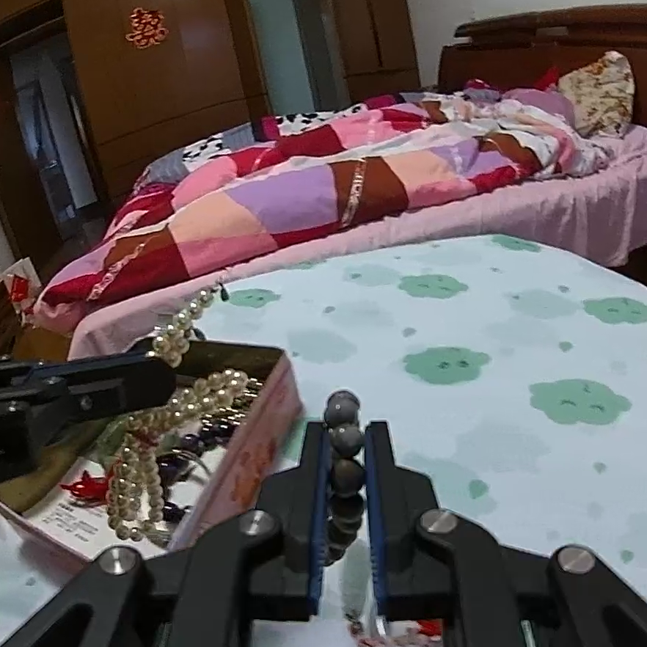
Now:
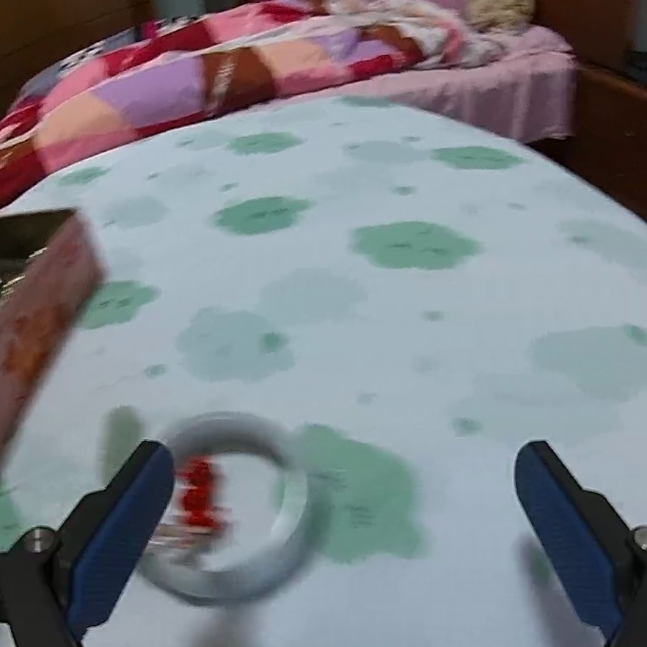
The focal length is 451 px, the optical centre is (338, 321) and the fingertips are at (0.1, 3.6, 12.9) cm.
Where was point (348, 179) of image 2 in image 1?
[516, 332]
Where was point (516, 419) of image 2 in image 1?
out of view
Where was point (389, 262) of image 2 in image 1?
[561, 418]
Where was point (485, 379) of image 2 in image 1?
[638, 517]
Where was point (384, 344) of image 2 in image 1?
[564, 491]
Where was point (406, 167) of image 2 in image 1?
[563, 320]
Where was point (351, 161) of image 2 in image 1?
[515, 312]
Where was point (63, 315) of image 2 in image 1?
[273, 447]
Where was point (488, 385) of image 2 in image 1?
[640, 522]
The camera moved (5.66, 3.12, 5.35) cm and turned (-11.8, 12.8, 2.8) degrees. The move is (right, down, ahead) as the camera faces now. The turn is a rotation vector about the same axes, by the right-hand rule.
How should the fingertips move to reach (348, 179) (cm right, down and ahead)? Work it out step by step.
In image 1: (516, 332)
Lens distortion: too large to triangulate
Depth by eye: about 31.1 cm
Right of the camera: about 0.7 cm
Down from the camera: about -10.2 cm
From the fingertips = (right, down, depth) - fingertips = (0.7, -10.2, 31.1) - (0.1, 3.6, 12.9) = (0.6, -13.8, 18.2) cm
Between the fingers? no
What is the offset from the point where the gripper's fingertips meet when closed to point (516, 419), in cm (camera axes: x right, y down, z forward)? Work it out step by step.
In image 1: out of view, so can't triangulate
Depth by eye: about 16.0 cm
Right of the camera: about 6.8 cm
Down from the camera: about 3.7 cm
From the fingertips = (right, down, depth) - fingertips = (6.8, 3.7, 16.0) - (0.1, 3.6, 12.9) = (6.7, 0.1, 3.1) cm
Between the fingers? no
